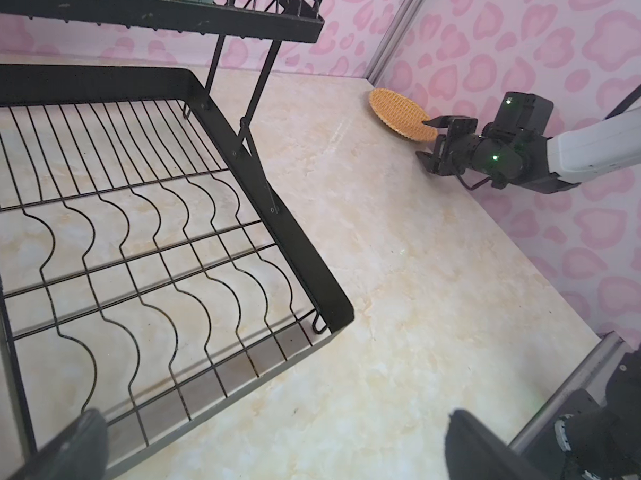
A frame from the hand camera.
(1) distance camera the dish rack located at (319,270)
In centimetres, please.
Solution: approx. 39.7cm
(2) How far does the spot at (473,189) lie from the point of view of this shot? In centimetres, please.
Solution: approx. 85.0cm
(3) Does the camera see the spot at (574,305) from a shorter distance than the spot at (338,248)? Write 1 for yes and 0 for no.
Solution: 0
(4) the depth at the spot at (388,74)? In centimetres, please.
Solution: approx. 95.8cm
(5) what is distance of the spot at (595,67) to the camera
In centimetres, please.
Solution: approx. 67.7cm
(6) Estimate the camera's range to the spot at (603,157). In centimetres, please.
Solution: approx. 48.4cm
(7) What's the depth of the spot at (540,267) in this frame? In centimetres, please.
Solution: approx. 79.5cm
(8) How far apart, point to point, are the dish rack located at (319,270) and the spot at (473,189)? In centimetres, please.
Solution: approx. 58.3cm
